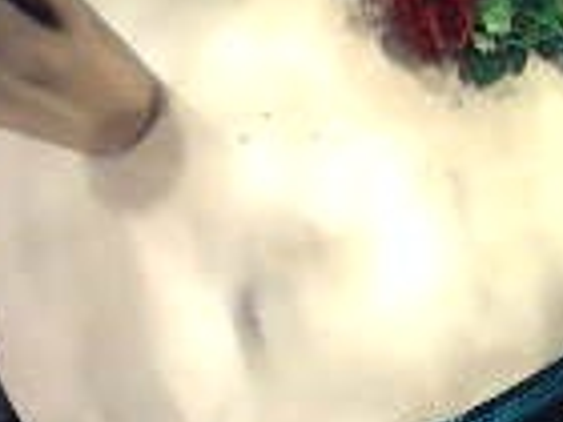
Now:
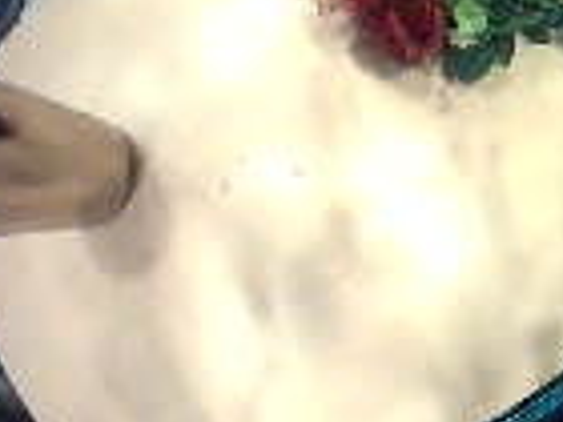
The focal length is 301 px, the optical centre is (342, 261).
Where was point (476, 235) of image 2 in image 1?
[472, 225]
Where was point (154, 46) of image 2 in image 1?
[198, 1]
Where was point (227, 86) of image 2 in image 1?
[262, 48]
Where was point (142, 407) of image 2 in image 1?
[113, 356]
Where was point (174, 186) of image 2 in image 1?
[193, 131]
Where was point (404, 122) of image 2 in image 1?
[420, 111]
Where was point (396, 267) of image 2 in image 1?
[395, 242]
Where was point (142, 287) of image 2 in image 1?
[141, 225]
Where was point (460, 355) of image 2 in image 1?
[444, 340]
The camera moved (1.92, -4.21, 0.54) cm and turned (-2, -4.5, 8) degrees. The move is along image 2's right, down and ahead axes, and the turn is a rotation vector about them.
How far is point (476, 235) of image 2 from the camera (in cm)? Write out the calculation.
Match in image 1: (472, 225)
Lens distortion: too large to triangulate
Depth ≈ 27.7 cm
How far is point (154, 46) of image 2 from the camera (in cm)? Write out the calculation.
Match in image 1: (198, 1)
Lens distortion: too large to triangulate
Depth ≈ 23.5 cm
